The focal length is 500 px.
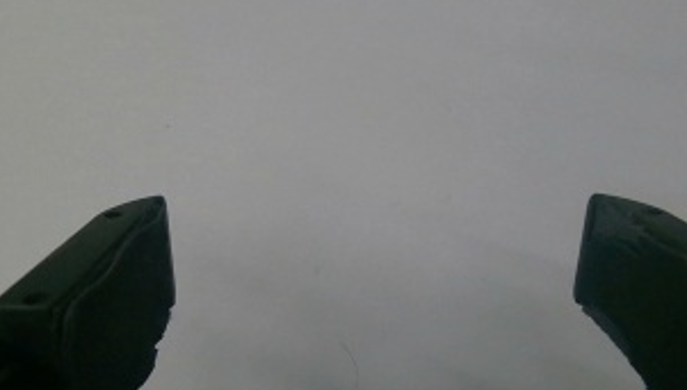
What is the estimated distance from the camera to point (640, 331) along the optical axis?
80 mm

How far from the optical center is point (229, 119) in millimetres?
180

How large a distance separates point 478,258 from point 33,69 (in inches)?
7.57

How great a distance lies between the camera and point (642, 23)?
0.689 ft

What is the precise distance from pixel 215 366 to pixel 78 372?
0.07 meters

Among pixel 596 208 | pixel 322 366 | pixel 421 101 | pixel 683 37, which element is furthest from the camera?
pixel 683 37

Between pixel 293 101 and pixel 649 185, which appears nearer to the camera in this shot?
pixel 649 185

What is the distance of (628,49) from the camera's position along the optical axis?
7.84 inches

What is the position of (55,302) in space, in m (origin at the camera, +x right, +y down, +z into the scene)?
(-0.035, 0.013, 0.060)

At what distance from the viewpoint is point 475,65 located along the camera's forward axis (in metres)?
0.20

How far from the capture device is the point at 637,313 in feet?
0.26

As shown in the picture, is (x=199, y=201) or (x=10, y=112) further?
(x=10, y=112)

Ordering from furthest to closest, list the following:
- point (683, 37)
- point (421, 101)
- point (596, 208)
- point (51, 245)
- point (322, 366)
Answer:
1. point (683, 37)
2. point (421, 101)
3. point (51, 245)
4. point (322, 366)
5. point (596, 208)

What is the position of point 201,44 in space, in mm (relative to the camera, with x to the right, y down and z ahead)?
(-61, -65, 210)

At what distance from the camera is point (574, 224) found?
0.15m

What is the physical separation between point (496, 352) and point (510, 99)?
9.7cm

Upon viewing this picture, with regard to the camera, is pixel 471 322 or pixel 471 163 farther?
pixel 471 163

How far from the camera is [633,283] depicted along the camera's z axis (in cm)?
8.1

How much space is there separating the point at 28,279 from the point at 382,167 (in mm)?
114

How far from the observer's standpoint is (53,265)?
0.07 m

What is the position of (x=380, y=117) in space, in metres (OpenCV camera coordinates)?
(0.013, -0.028, 0.178)

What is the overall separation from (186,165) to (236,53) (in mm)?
63

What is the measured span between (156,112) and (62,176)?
40 mm
